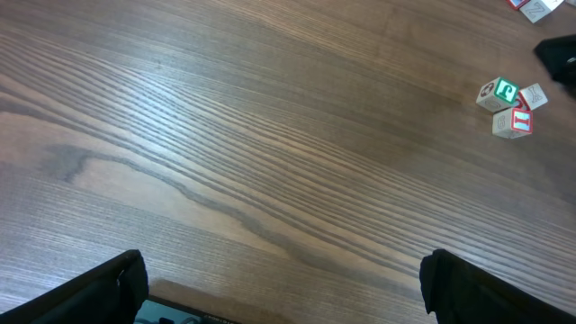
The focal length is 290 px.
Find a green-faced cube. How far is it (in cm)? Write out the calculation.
Position in the image: (499, 93)
Edge pixels: (490, 109), (505, 79)
Span in the image = √((505 − 490)² + (109 − 79)²) = 34 px
Real span ≈ 4.1 cm
Depth = focal length × real span ÷ span in the image = 290 × 4.1 ÷ 34 = 35.0 cm
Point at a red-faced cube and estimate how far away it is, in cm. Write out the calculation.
Position in the image: (513, 121)
Edge pixels: (512, 108), (512, 138)
Span in the image = 138 − 108 = 30 px
Real span ≈ 3.8 cm
Depth = focal length × real span ÷ span in the image = 290 × 3.8 ÷ 30 = 36.7 cm
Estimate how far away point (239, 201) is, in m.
0.337
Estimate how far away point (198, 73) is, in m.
0.358
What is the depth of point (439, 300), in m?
0.089
